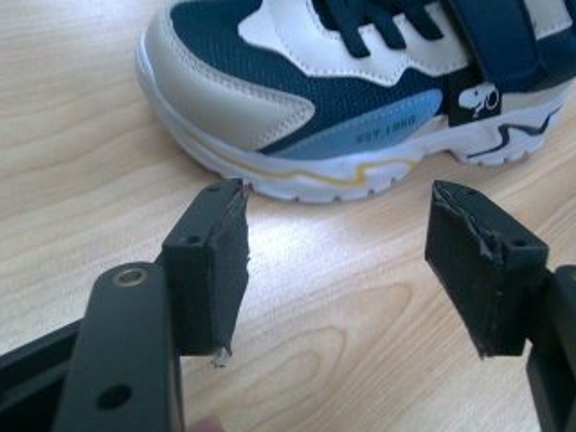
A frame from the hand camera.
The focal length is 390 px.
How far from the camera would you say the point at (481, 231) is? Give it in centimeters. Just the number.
8.2
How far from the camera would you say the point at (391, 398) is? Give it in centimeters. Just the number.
14.0
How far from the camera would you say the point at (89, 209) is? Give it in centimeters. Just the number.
14.9
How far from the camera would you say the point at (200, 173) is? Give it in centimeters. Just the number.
16.7
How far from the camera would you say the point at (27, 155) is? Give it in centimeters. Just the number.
15.4
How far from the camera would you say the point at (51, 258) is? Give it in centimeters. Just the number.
13.8
